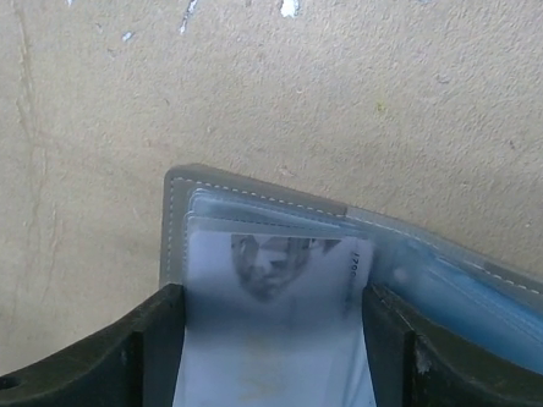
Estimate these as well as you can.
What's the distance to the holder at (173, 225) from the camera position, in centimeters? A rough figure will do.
about 17 cm

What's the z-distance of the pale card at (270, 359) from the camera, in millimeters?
about 156 mm

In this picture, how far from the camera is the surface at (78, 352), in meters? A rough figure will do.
about 0.09 m

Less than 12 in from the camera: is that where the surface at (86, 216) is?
yes

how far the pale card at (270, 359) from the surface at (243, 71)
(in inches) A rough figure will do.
about 4 in

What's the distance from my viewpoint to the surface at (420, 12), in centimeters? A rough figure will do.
about 12 cm

